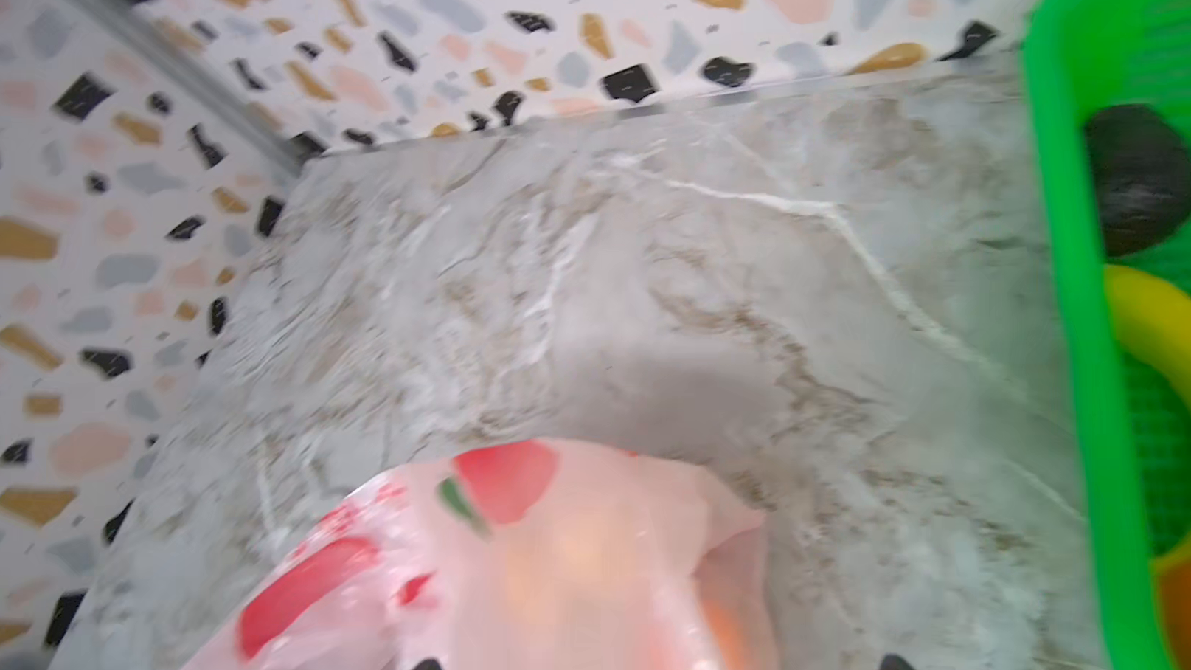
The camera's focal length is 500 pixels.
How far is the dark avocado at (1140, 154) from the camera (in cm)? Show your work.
Actual span ≈ 6.9 cm
Edges: (1132, 104), (1155, 243)
Span in pixels = √((1155 - 1132)² + (243 - 104)²) = 141 px
Distance = focal length · actual span / span in pixels = 500 · 6.9 / 141 = 24.5 cm
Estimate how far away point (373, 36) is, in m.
0.508
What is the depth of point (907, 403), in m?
0.299
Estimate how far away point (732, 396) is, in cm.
34.1
